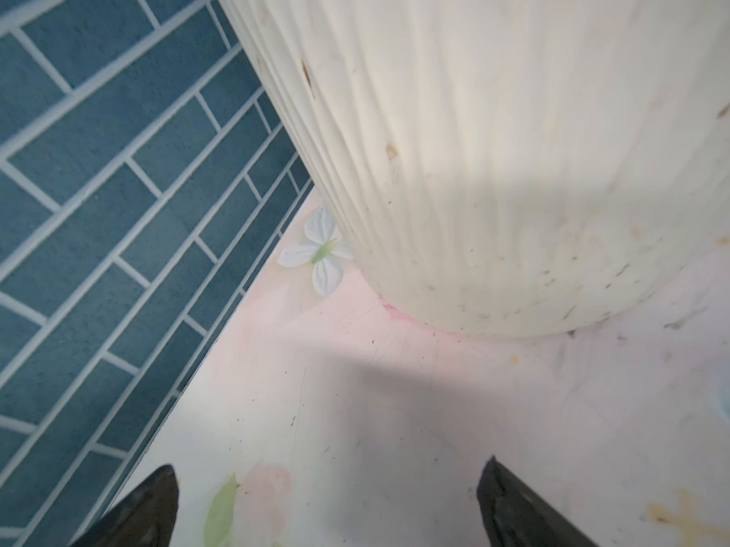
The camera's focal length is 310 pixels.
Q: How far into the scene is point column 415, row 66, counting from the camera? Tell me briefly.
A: Approximately 0.088 metres.
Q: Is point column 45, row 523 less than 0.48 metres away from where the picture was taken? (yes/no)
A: yes
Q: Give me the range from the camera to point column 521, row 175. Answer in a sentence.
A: Its depth is about 0.107 metres.
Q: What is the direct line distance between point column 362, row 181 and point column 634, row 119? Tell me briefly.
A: Looks like 0.081 metres.
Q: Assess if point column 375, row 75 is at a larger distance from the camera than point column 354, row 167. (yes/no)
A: no
